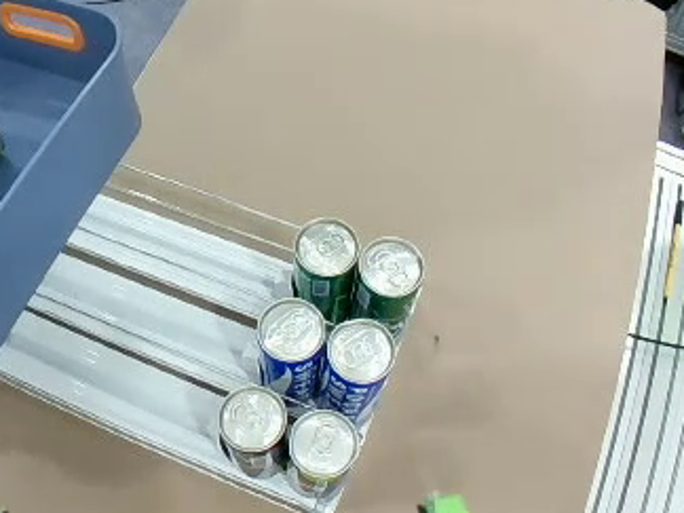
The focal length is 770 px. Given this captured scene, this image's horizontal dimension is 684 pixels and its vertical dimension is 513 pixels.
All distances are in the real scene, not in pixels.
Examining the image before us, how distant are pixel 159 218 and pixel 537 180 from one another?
1.335 feet

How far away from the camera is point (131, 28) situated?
2.072m

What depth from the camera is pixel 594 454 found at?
685 millimetres

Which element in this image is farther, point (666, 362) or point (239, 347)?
point (666, 362)

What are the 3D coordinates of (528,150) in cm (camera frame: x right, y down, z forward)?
(21.1, -11.7, 83.4)

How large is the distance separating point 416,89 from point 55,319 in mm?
471

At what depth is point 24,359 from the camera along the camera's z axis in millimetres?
678

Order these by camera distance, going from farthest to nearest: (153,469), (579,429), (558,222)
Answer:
(558,222) → (579,429) → (153,469)

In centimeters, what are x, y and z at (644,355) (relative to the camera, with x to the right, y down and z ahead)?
(37.5, 11.7, 88.2)

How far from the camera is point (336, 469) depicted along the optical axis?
54.2 centimetres

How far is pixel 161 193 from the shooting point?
2.543 feet

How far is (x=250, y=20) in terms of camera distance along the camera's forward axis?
2.936ft

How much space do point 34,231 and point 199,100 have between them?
0.390m

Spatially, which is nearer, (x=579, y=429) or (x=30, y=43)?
(x=30, y=43)

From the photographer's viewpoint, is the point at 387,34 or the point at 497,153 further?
the point at 387,34

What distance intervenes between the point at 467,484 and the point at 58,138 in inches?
18.05

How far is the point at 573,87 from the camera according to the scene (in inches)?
34.70

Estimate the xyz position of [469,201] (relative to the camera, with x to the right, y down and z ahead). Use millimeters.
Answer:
(136, -58, 797)

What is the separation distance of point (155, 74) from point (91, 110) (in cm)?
37.5

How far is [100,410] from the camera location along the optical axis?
0.663 meters

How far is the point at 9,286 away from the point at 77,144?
0.108 metres

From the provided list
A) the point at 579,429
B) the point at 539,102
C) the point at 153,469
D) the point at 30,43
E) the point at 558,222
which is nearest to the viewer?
the point at 30,43

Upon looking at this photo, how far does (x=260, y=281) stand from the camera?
731 mm
